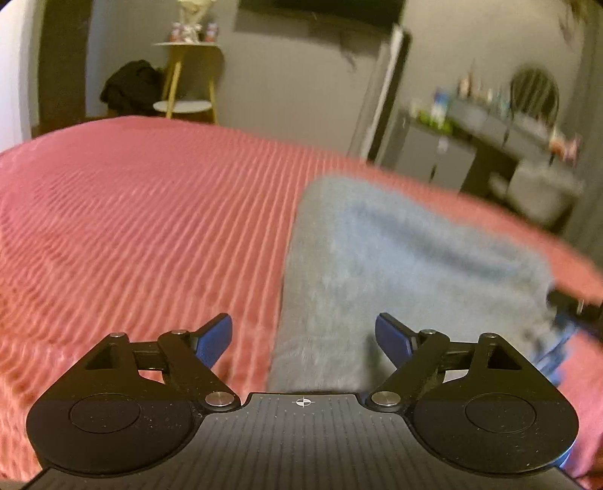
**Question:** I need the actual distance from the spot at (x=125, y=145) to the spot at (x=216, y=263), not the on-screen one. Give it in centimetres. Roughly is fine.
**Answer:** Roughly 36 cm.

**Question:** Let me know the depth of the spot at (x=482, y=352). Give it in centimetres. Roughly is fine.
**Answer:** Roughly 7 cm.

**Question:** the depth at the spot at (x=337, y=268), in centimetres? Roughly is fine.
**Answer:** Roughly 20 cm.

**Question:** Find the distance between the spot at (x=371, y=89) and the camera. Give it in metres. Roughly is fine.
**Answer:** Roughly 1.71 m.

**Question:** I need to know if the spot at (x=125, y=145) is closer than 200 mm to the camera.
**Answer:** No.

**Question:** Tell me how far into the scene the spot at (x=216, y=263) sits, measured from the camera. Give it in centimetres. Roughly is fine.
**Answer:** Roughly 26 cm.

